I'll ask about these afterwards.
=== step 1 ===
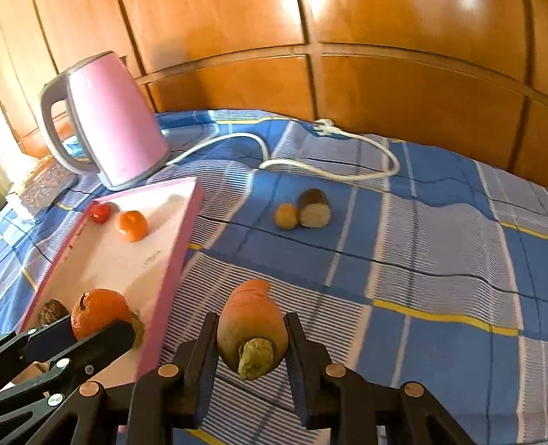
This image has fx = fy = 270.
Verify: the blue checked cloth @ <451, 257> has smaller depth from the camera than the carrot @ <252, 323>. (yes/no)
no
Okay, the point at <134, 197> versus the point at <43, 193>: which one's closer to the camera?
the point at <134, 197>
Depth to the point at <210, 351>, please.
around 85 mm
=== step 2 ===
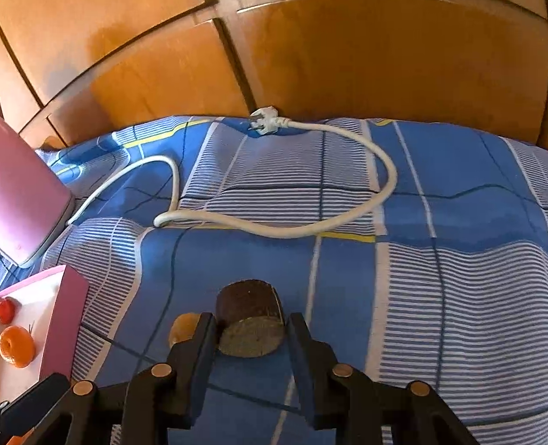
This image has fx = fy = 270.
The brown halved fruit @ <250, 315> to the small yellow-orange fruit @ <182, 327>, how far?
around 47 mm
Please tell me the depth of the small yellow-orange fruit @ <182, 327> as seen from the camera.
around 129 mm
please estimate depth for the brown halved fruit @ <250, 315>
around 110 mm
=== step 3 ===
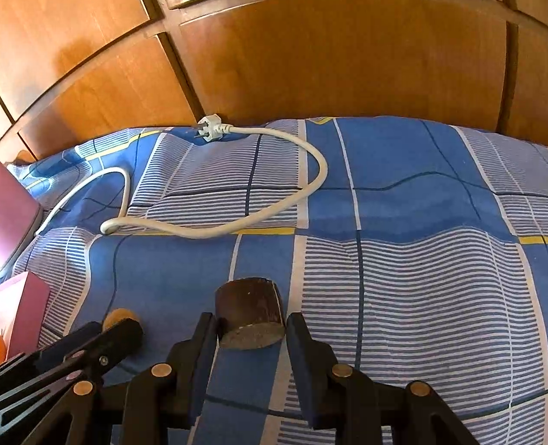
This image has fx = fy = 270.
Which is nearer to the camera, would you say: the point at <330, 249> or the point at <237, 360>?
the point at <237, 360>
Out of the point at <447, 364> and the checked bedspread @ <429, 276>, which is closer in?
the point at <447, 364>
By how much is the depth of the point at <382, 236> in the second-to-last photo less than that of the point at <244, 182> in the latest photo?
51 mm
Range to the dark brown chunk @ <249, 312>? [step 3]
around 111 mm
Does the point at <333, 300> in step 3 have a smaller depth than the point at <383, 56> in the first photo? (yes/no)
yes
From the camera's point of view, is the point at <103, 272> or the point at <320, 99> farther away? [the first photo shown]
the point at <320, 99>
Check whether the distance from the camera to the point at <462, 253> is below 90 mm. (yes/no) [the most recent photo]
no
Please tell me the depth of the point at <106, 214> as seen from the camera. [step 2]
around 224 mm
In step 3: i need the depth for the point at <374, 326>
around 120 mm
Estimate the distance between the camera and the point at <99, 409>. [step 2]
around 51 mm
